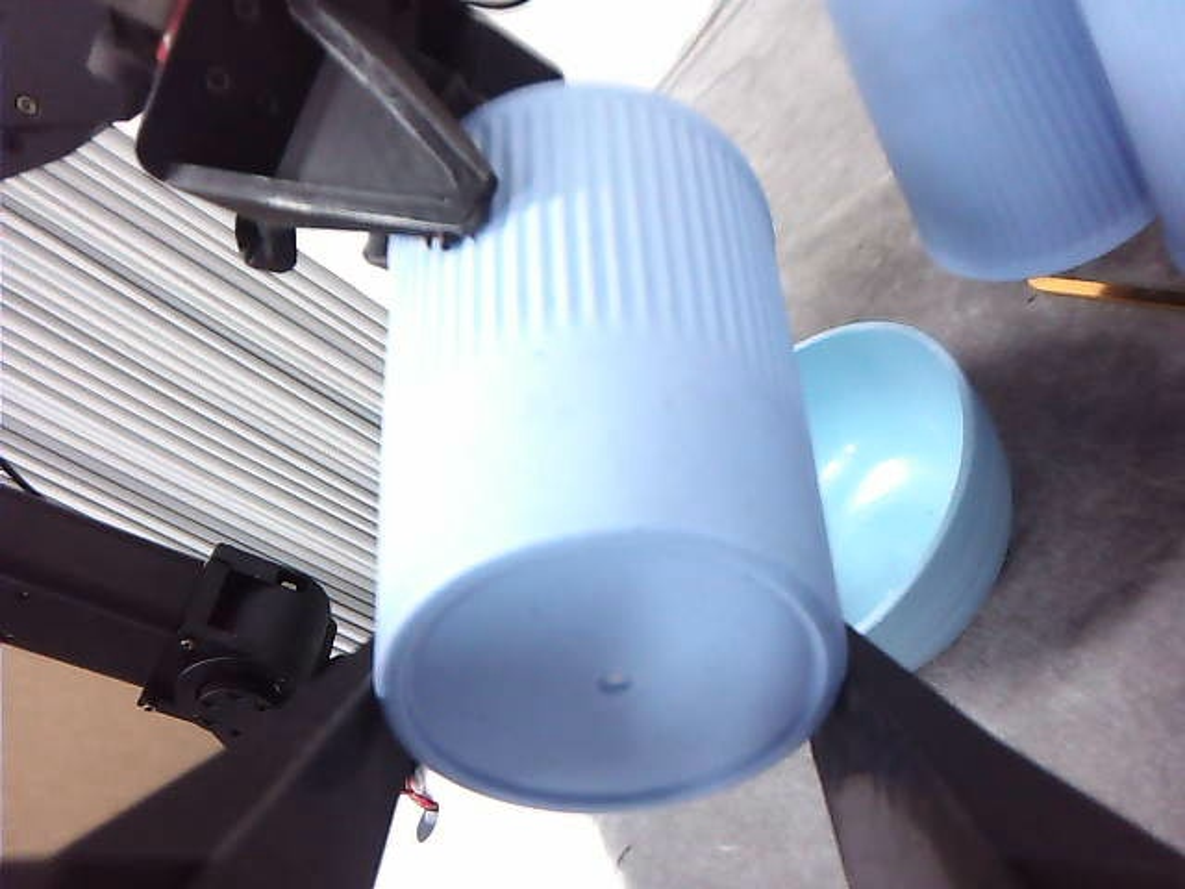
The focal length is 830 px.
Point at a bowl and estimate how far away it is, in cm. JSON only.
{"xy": [908, 480], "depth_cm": 27.7}
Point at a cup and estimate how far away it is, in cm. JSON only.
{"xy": [593, 428], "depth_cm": 8.7}
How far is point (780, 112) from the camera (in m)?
0.544
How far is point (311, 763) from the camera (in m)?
0.083
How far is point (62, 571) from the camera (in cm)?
37.5
